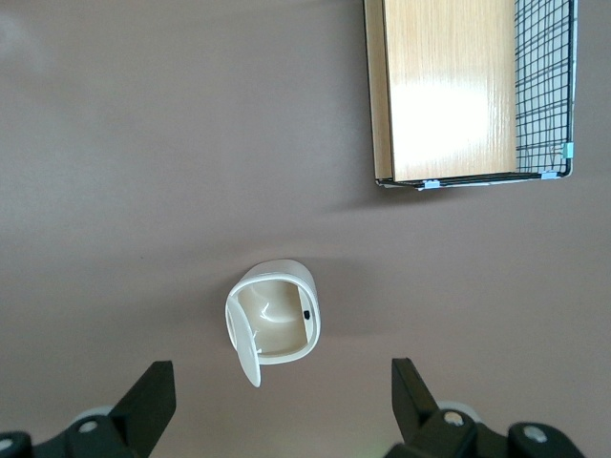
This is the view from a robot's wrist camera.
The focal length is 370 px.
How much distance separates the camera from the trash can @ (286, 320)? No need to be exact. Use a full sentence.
The trash can @ (286, 320) sits 65 cm from the camera.
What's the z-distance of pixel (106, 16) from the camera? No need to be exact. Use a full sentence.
Pixel (106, 16) is at a depth of 60 cm.
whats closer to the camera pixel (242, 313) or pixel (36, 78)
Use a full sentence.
Looking at pixel (242, 313) and pixel (36, 78), the camera sits closer to pixel (242, 313).
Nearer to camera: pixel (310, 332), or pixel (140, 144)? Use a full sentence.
Of pixel (140, 144) and pixel (310, 332), the one nearer the lens is pixel (310, 332).
